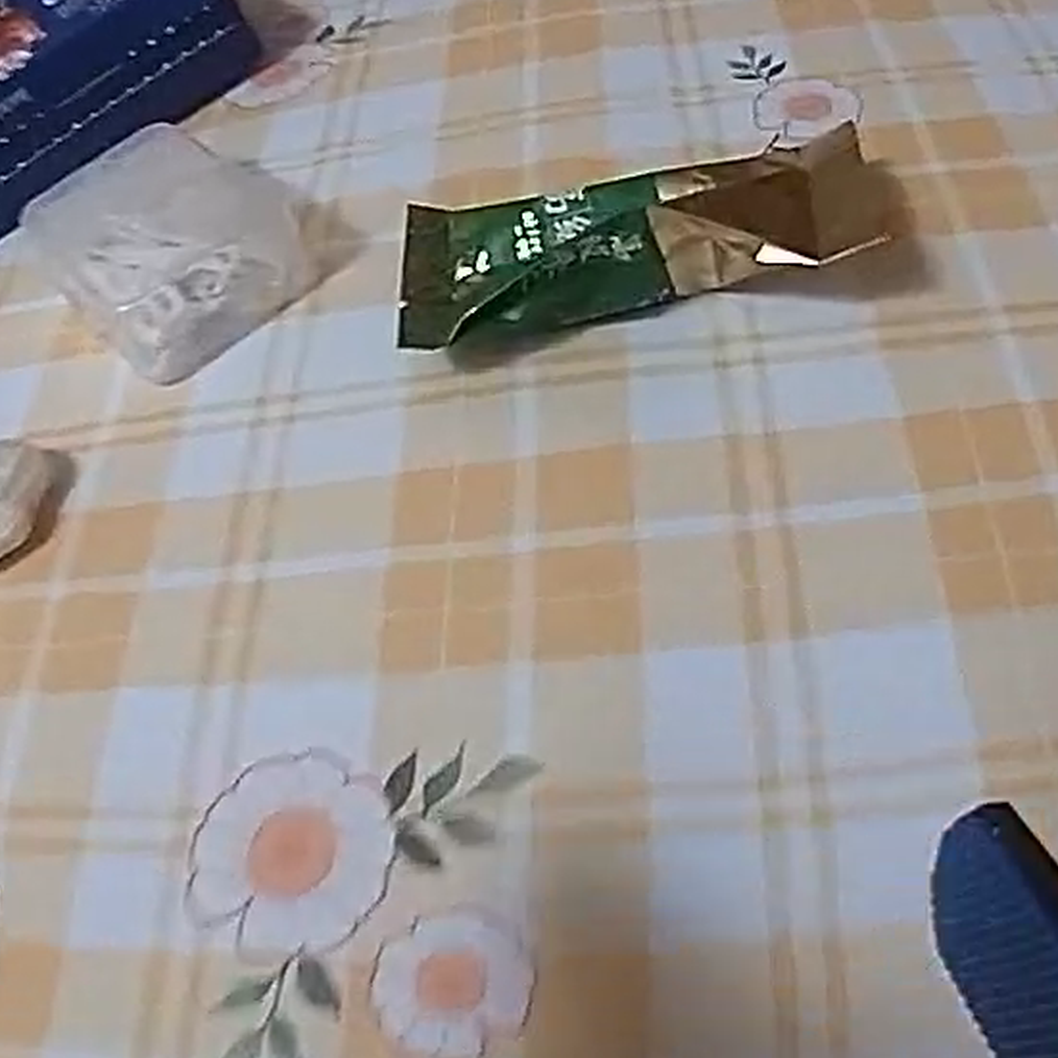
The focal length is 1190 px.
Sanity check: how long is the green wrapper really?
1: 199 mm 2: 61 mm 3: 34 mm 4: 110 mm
4
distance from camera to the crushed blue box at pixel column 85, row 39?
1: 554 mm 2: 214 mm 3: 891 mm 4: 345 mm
4
